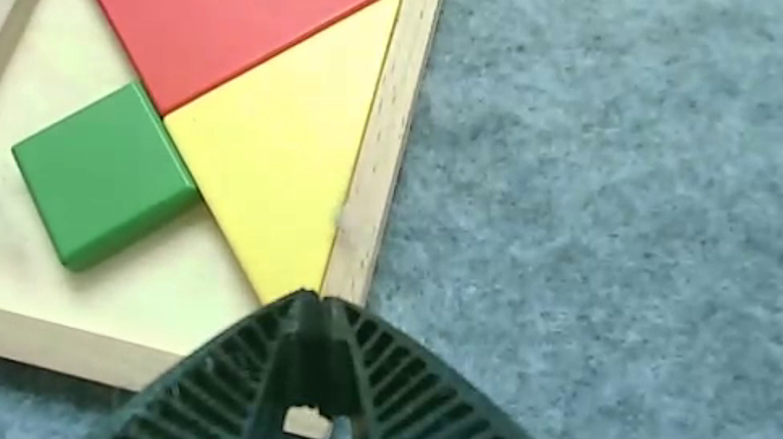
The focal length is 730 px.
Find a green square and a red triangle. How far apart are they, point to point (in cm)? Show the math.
Green square: at (102, 173), depth ≈ 17.1 cm
Red triangle: at (210, 5), depth ≈ 18.8 cm
Offset across the image ≈ 4.8 cm
Depth offset = 18.8 − 17.1 = 1.7 cm
Straight-line distance = √(offset across the image² + depth offset²) = √(4.8² + 1.7²) = 5.1 cm
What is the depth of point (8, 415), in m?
0.16
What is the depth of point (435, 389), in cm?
9.9
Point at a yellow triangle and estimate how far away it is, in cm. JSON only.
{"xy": [284, 158], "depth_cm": 17.0}
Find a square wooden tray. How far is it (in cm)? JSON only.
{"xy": [407, 102], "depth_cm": 17.4}
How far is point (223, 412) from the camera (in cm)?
9.4
